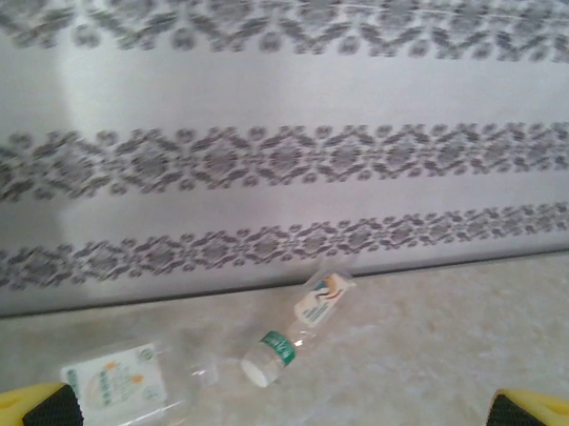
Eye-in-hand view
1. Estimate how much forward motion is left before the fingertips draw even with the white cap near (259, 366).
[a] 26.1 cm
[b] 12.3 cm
a
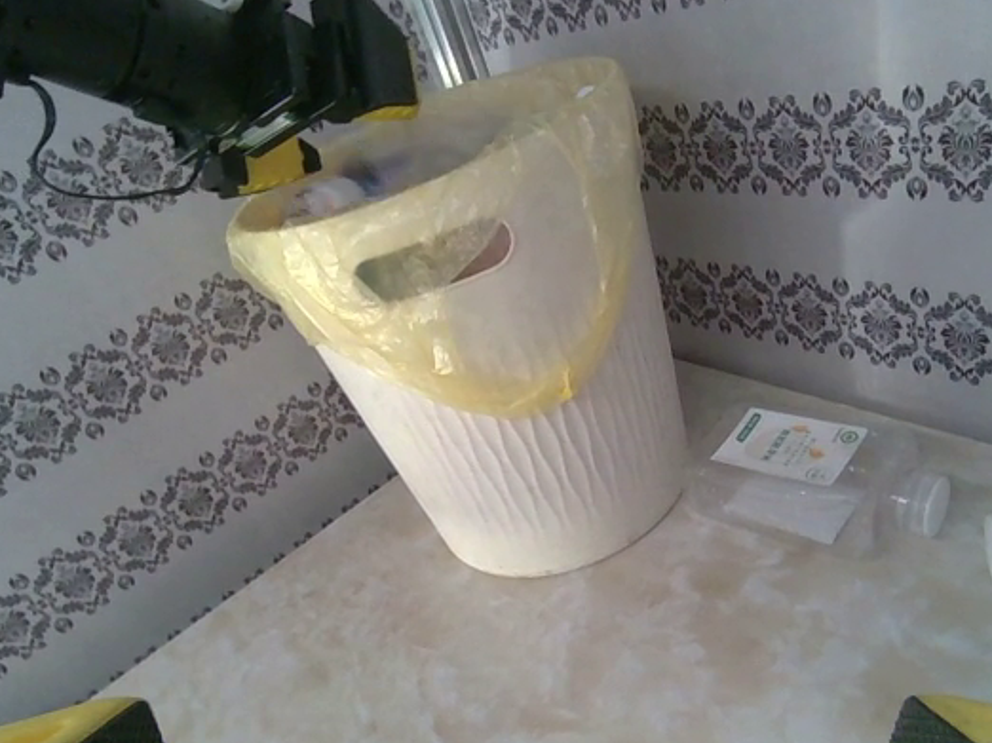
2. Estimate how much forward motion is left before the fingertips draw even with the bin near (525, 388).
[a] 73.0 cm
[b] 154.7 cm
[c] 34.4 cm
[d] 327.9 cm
c
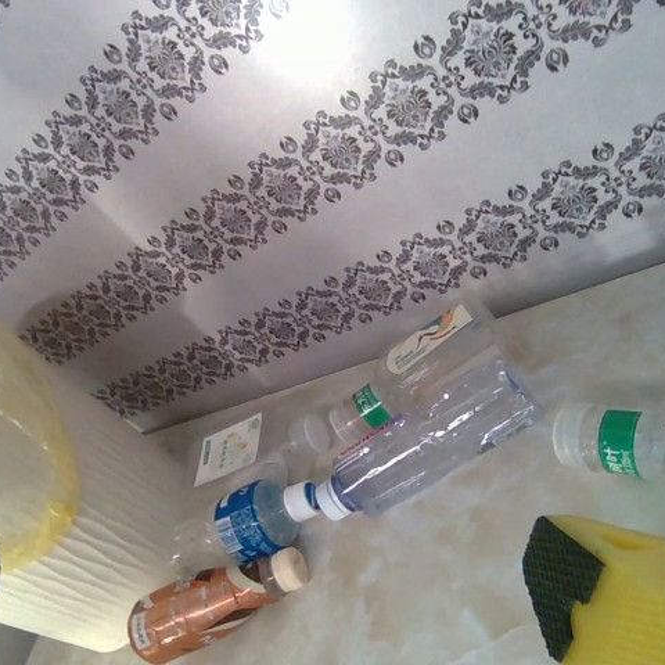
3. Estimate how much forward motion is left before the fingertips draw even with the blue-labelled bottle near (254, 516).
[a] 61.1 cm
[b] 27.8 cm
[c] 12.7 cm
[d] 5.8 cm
b
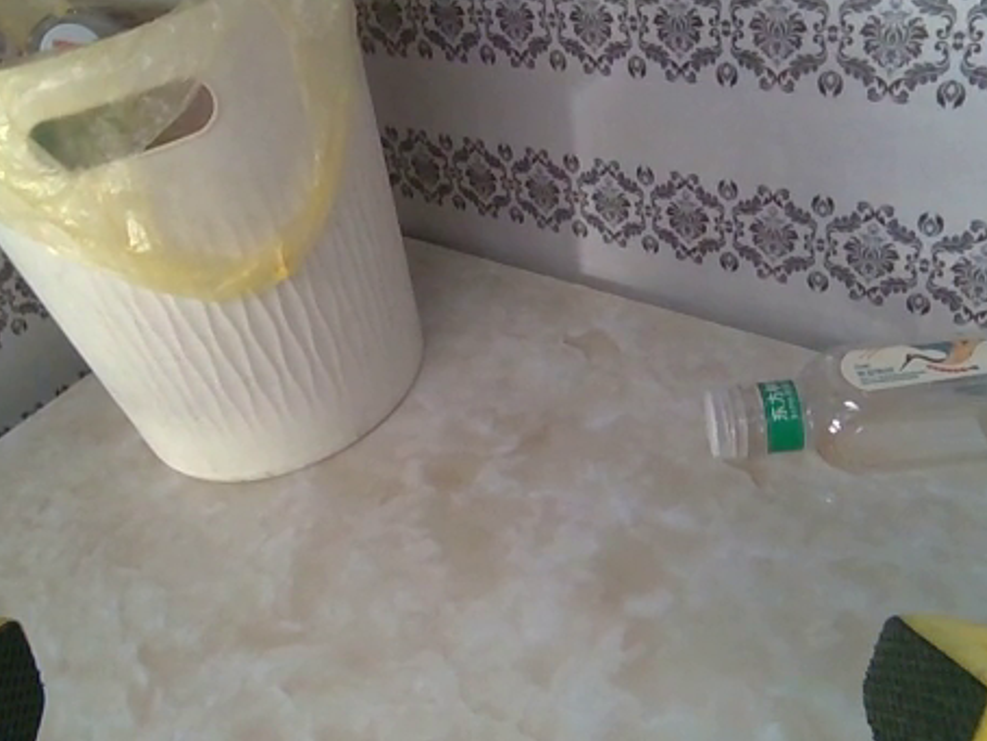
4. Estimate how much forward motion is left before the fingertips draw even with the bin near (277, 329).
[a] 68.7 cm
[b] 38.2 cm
b
